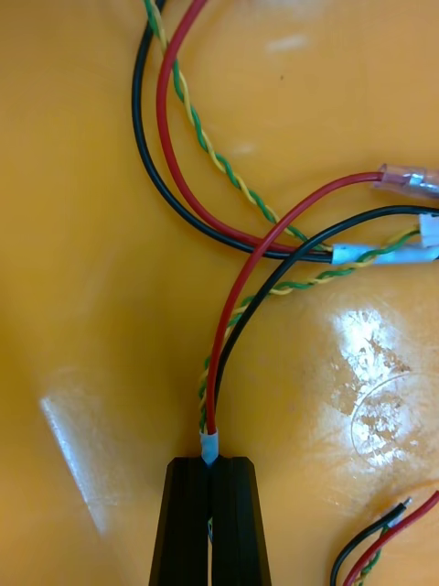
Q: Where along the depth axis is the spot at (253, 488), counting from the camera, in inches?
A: 3.5 in
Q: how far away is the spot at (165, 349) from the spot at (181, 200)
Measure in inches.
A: 1.4 in
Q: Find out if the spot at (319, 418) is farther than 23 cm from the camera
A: nope
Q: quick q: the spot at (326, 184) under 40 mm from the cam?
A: nope
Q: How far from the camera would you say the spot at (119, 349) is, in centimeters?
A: 9.0 cm
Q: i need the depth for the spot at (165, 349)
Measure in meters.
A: 0.090 m
